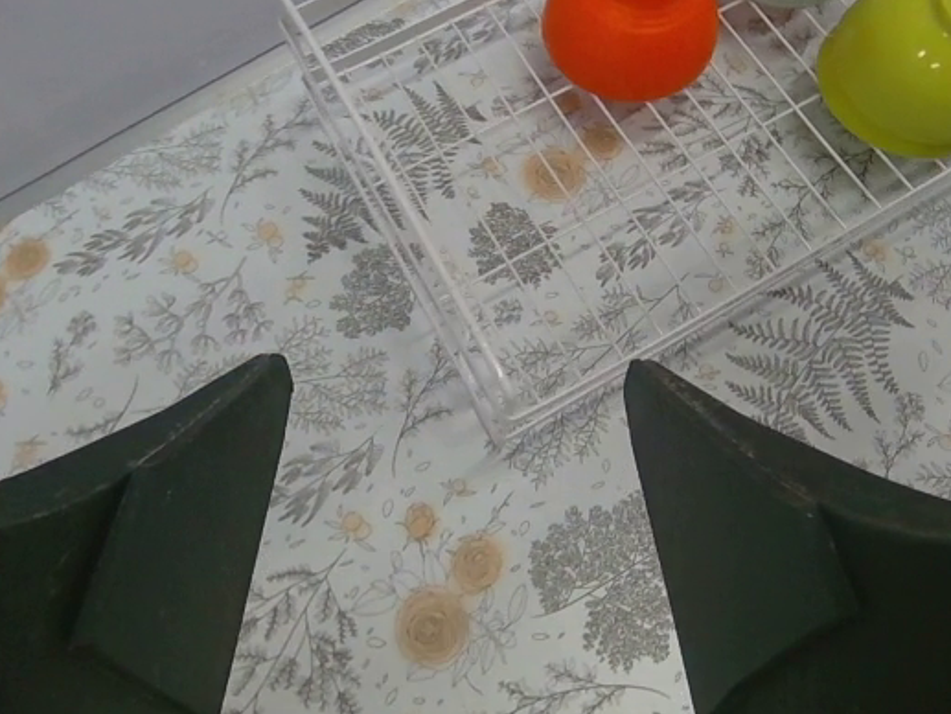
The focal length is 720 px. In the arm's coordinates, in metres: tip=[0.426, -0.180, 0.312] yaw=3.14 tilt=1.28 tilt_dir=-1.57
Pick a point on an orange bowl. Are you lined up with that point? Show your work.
Orange bowl: at (630, 17)
Going straight down, the gripper lands at: (463, 513)
Gap right in the image ≈ 0.097 m
Gap up in the image ≈ 0.265 m
Image right, in the arm's axes = (cos(yaw), sin(yaw)) = (cos(3.14), sin(3.14)) = (-1.000, 0.002)
Image up, in the arm's axes = (-sin(yaw), cos(yaw)) = (-0.002, -1.000)
Move = gap right * image right + gap up * image up = 0.097 * (-1.000, 0.002) + 0.265 * (-0.002, -1.000) = (-0.098, -0.265) m
Goal = tip + move = (0.426, -0.180) + (-0.098, -0.265) = (0.328, -0.445) m
Distance to move = sqrt((-0.098)^2 + (-0.265)^2) = 0.283 m
Lined up (within 0.02 m)? 0.283 >= 0.02, so no
